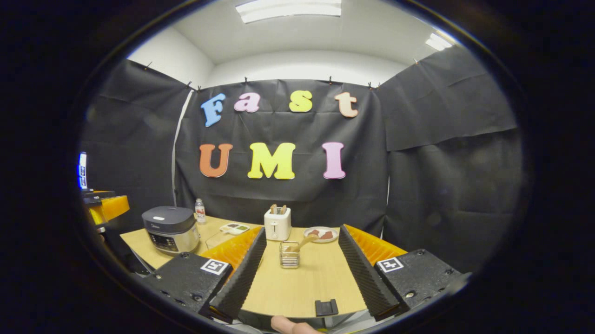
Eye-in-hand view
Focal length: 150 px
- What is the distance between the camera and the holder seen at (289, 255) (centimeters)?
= 47.4
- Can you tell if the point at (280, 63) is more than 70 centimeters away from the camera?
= yes
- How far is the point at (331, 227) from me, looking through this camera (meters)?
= 1.049
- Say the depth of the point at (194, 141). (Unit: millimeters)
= 1122
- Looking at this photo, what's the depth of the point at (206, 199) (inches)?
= 41.8
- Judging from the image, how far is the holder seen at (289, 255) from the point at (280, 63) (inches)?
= 85.0
